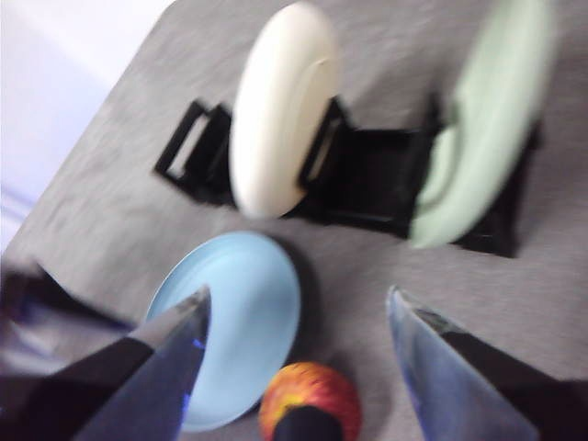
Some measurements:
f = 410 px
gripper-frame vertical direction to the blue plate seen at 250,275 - Down.
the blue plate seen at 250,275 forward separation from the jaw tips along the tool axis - 284 millimetres.
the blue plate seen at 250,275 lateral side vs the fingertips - Left.
